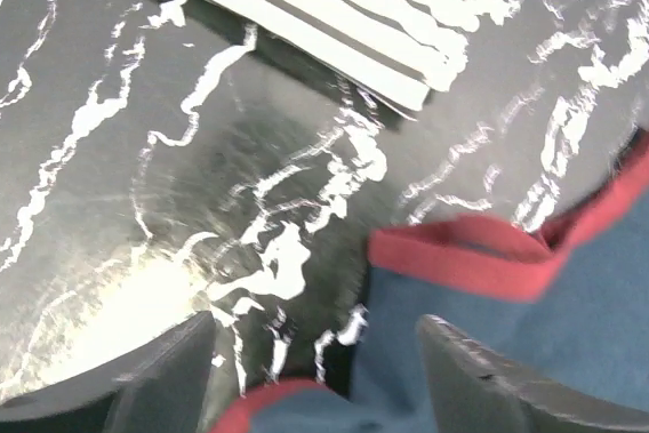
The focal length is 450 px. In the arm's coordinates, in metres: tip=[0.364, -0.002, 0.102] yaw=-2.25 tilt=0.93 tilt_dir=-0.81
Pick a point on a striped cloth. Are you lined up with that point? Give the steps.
Striped cloth: pixel (383, 39)
Where the gripper would land if lowered vertically: (289, 315)
Error right in the image ~ 0.042 m
Error up in the image ~ 0.139 m
Image right, in the arm's axes = (cos(yaw), sin(yaw)) = (cos(-2.25), sin(-2.25)) = (-0.628, -0.778)
Image up, in the arm's axes = (-sin(yaw), cos(yaw)) = (0.778, -0.628)
Move = error right * image right + error up * image up = 0.042 * (-0.628, -0.778) + 0.139 * (0.778, -0.628) = (0.082, -0.120) m
New position = tip + move = (0.364, -0.002) + (0.082, -0.120) = (0.446, -0.122) m
Length of the move = sqrt(0.082**2 + (-0.120)**2) = 0.145 m
Lined up (within 0.02 m)? 0.145 >= 0.02, so no
